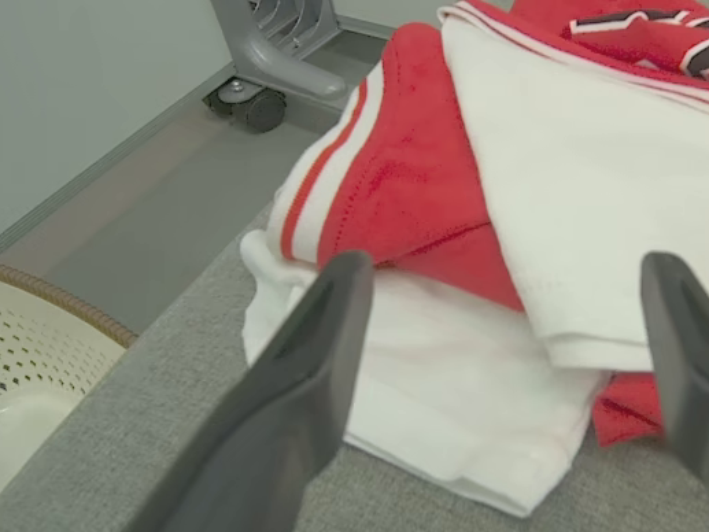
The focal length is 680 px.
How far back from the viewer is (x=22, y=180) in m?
0.690

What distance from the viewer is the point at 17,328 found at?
0.599 m

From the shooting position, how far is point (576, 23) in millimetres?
226

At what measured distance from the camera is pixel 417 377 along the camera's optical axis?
0.181m

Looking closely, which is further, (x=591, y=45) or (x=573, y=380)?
(x=591, y=45)

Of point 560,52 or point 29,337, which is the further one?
point 29,337

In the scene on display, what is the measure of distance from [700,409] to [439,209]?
11.4 centimetres

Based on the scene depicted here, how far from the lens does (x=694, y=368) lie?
7.5cm

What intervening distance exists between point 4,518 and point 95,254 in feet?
2.071

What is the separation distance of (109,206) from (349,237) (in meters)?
0.703

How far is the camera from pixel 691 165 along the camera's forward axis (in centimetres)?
16.7

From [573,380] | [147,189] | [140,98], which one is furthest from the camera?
[147,189]

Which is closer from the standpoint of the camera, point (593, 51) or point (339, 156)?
point (339, 156)

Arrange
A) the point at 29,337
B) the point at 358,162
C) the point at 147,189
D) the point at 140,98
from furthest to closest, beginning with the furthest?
1. the point at 147,189
2. the point at 140,98
3. the point at 29,337
4. the point at 358,162

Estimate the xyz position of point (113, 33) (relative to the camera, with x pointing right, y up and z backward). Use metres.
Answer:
(-0.237, 0.233, -0.712)

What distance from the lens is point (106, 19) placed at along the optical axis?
2.306 feet

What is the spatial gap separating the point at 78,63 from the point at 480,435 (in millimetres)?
652

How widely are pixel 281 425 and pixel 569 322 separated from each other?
0.096 meters

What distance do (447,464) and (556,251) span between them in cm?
5.9

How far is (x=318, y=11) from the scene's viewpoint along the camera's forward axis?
90.9 centimetres

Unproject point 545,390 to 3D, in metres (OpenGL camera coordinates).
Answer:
(0.048, -0.032, -0.165)

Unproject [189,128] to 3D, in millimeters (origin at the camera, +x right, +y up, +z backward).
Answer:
(-202, 175, -890)

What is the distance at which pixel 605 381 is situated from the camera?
159mm
